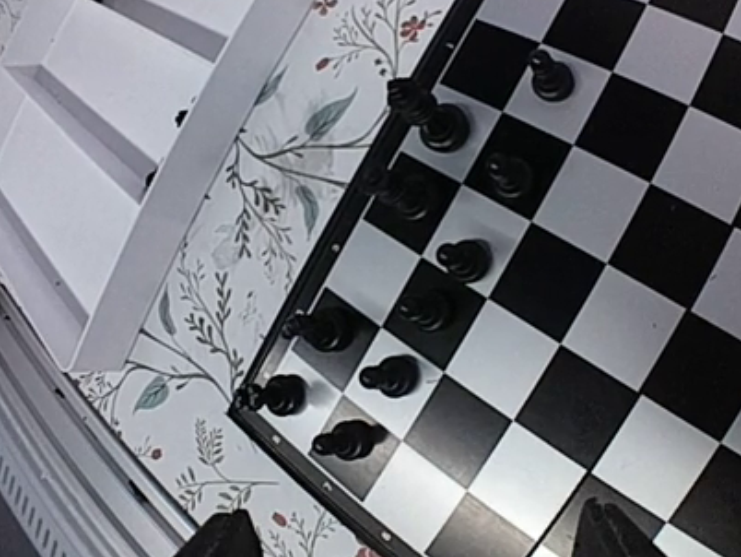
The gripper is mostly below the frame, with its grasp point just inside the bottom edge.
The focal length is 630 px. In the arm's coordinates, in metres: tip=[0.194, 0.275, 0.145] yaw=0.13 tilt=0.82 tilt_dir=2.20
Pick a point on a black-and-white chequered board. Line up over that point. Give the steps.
Black-and-white chequered board: pixel (699, 323)
Where the gripper would land: (576, 452)
Error right in the picture ≈ 0.045 m
Error up in the picture ≈ 0.040 m
Picture right, in the arm's axes = (cos(yaw), sin(yaw)) = (cos(0.13), sin(0.13)) = (0.992, 0.130)
Picture up, in the arm's axes = (-sin(yaw), cos(yaw)) = (-0.130, 0.992)
Move = error right × picture right + error up × picture up = 0.045 × (0.992, 0.130) + 0.040 × (-0.130, 0.992) = (0.039, 0.046) m
Goal = tip + move = (0.194, 0.275) + (0.039, 0.046) = (0.233, 0.321) m
Length of the move = √(0.039² + 0.046²) = 0.060 m
Lined up to begin with (within 0.02 m)? 0.060 ≥ 0.02, so no
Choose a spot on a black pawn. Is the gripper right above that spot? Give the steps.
Black pawn: pixel (395, 379)
Where the gripper would land: (576, 452)
Error right in the picture ≈ -0.063 m
Error up in the picture ≈ 0.027 m
Picture right, in the arm's axes = (cos(yaw), sin(yaw)) = (cos(0.13), sin(0.13)) = (0.992, 0.130)
Picture up, in the arm's axes = (-sin(yaw), cos(yaw)) = (-0.130, 0.992)
Move = error right × picture right + error up × picture up = -0.063 × (0.992, 0.130) + 0.027 × (-0.130, 0.992) = (-0.066, 0.019) m
Goal = tip + move = (0.194, 0.275) + (-0.066, 0.019) = (0.128, 0.294) m
Length of the move = √((-0.066)² + 0.019²) = 0.069 m
Lined up (within 0.02 m)? 0.069 ≥ 0.02, so no
